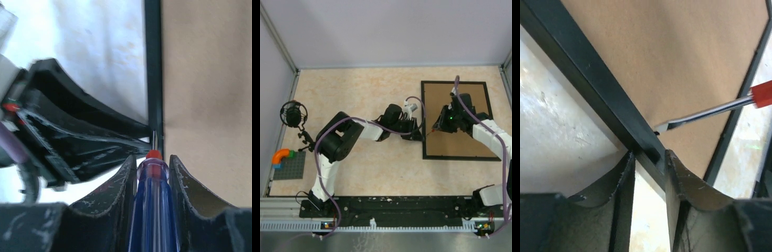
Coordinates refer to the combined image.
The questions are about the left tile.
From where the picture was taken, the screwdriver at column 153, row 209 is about eleven centimetres away.
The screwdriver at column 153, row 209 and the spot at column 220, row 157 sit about twelve centimetres from each other.
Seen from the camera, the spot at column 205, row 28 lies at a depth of eighteen centimetres.
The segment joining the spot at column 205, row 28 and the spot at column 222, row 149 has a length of eleven centimetres.
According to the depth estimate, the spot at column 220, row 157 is twenty centimetres from the camera.
